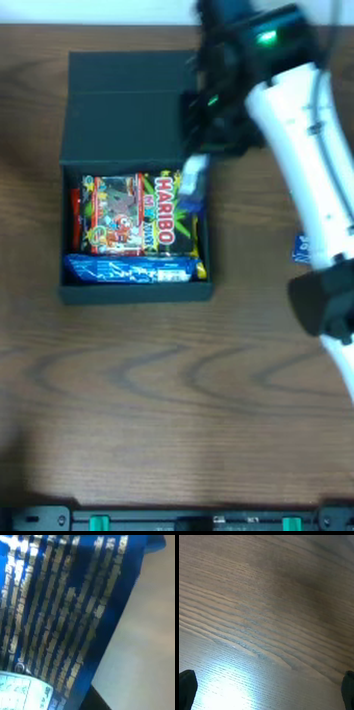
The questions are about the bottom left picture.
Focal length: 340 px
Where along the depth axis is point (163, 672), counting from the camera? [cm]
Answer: About 23.4 centimeters from the camera.
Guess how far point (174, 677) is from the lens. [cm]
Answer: About 23.5 centimeters from the camera.
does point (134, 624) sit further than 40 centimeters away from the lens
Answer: No
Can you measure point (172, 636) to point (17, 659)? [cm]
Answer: Best guess: 16.5 centimeters.
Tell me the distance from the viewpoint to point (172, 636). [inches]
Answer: It's about 8.7 inches away.
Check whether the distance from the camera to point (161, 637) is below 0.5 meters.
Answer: Yes
